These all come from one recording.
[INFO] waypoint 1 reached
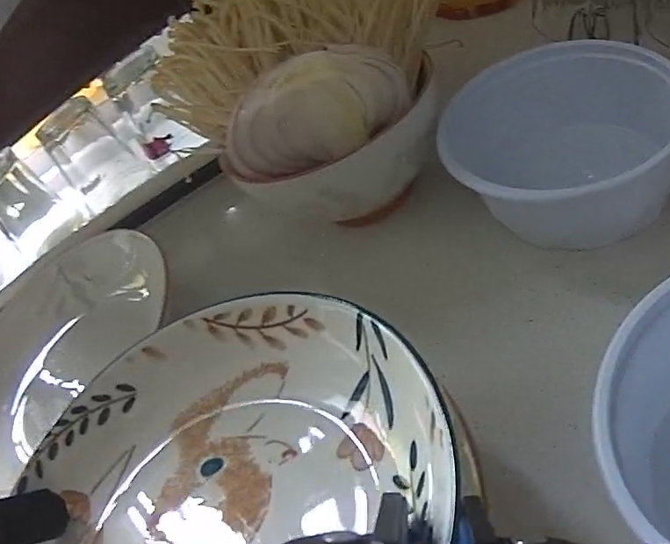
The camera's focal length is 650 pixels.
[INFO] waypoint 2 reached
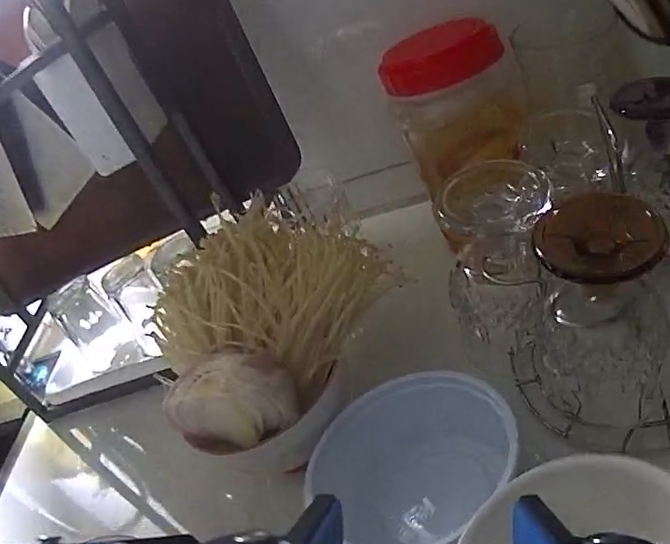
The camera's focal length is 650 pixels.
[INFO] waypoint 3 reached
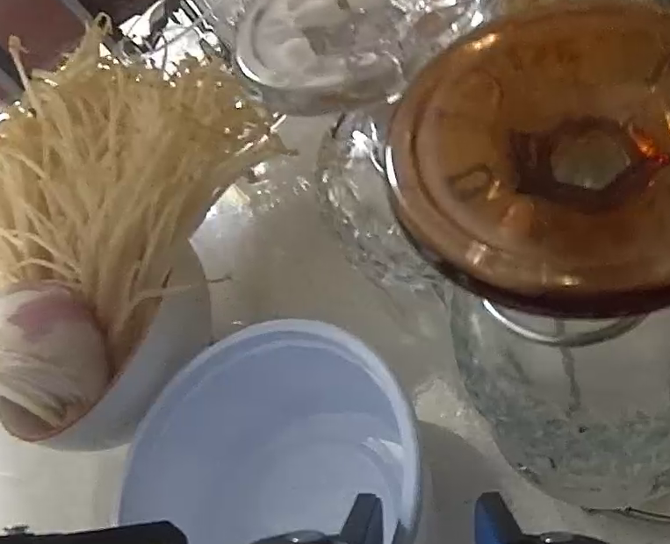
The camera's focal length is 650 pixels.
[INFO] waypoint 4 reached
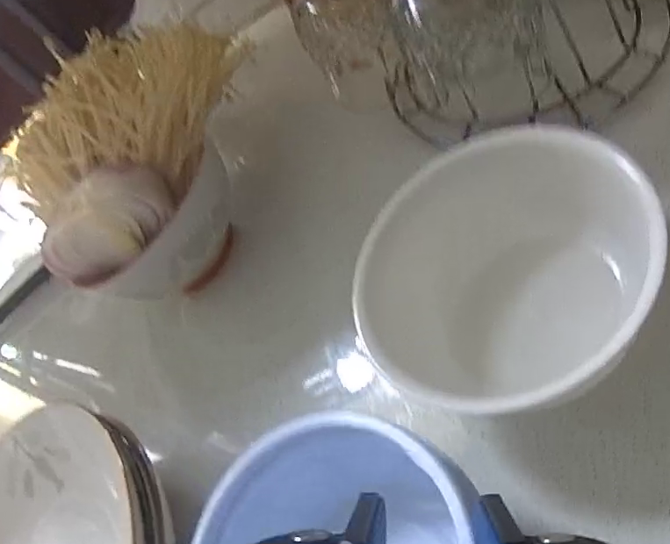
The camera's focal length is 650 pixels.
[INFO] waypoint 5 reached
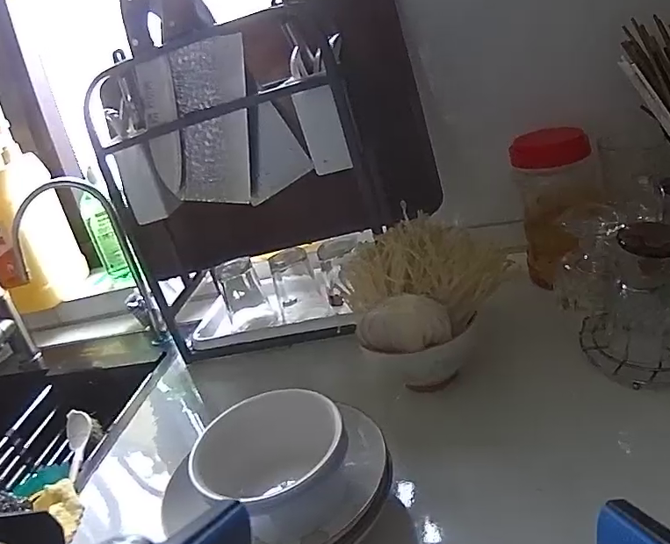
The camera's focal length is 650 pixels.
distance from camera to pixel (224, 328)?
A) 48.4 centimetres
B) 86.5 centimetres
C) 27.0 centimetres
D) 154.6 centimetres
B
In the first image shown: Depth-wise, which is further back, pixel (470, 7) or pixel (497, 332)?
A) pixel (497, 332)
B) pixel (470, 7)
B
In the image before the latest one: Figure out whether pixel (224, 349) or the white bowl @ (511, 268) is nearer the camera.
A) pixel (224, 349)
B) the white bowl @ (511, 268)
B
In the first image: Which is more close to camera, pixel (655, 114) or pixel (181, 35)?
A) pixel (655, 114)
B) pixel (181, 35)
A
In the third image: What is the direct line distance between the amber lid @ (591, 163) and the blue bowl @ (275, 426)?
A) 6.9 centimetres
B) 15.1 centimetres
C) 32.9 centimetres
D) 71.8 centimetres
B
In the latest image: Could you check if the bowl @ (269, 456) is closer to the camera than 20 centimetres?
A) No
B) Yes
A
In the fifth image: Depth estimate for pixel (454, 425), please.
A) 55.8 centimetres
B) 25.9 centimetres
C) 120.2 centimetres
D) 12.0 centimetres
A
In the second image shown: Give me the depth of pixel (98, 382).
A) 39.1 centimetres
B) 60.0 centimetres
B
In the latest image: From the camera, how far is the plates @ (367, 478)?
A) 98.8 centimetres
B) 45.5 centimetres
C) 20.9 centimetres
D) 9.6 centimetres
B
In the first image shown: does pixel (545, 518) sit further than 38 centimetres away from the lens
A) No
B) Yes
A
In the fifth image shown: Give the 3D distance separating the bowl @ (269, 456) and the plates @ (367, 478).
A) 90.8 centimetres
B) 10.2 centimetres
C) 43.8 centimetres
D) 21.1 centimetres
B
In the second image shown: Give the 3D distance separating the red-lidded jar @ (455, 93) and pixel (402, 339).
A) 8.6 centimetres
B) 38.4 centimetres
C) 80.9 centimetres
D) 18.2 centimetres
D
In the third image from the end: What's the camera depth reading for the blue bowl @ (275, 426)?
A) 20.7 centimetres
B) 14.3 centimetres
A
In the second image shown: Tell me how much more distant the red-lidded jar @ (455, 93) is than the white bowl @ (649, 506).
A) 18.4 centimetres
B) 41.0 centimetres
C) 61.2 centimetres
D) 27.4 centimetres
A
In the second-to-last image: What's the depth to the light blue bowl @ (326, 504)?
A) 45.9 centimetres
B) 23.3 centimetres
B
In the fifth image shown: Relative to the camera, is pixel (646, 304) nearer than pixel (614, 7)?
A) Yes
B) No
A
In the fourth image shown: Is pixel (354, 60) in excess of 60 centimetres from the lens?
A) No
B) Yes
A
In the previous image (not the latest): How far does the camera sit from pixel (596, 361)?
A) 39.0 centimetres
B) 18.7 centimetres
B
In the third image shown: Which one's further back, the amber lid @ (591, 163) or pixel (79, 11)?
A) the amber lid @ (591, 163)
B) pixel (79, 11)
B
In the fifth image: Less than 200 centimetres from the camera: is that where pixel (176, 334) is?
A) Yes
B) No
A
